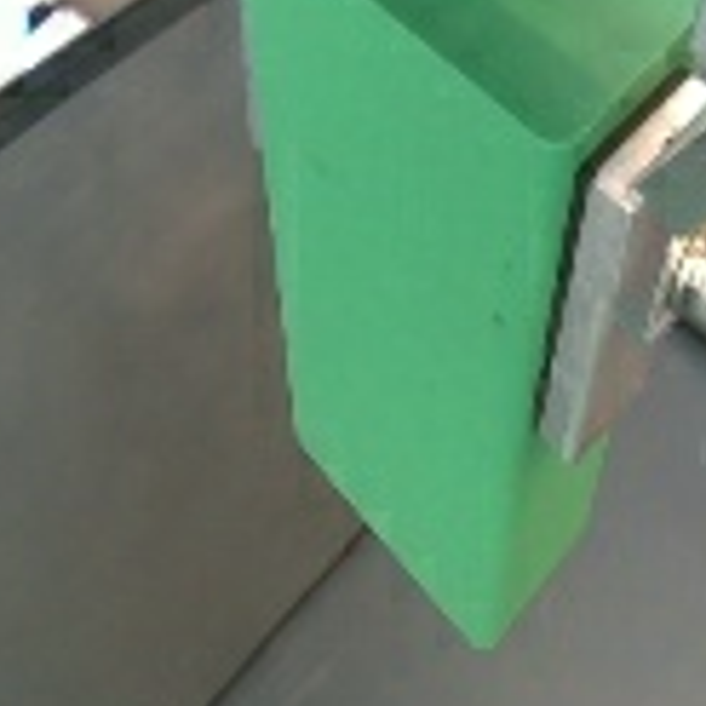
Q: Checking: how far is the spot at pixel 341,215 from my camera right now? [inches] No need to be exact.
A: 6 in
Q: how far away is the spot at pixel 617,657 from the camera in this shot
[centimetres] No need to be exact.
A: 43 cm
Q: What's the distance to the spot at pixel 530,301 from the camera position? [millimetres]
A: 128 mm
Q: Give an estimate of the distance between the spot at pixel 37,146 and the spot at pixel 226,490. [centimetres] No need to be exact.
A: 14 cm
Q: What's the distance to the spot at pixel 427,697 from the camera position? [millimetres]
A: 426 mm
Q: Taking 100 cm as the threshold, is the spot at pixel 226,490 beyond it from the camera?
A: no
